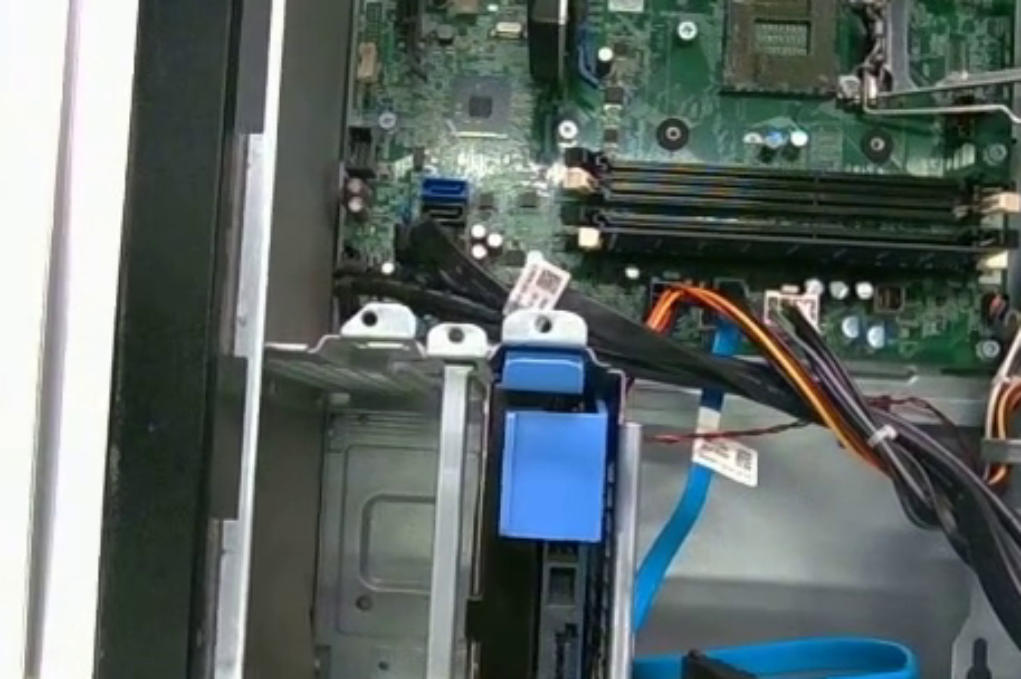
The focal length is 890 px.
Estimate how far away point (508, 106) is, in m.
0.330
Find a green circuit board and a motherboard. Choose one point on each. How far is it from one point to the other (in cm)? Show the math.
Green circuit board: pixel (450, 101), depth ≈ 33.0 cm
Motherboard: pixel (649, 83), depth ≈ 32.9 cm
Gap in the image plane ≈ 7.4 cm
Depth gap = 33.0 - 32.9 = 0.1 cm
Straight-line distance = sqrt(gap in the image plane^2 + depth gap^2) = sqrt(7.4^2 + 0.1^2) = 7.4 cm
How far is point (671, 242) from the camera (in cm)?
31.0
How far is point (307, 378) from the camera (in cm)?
26.5
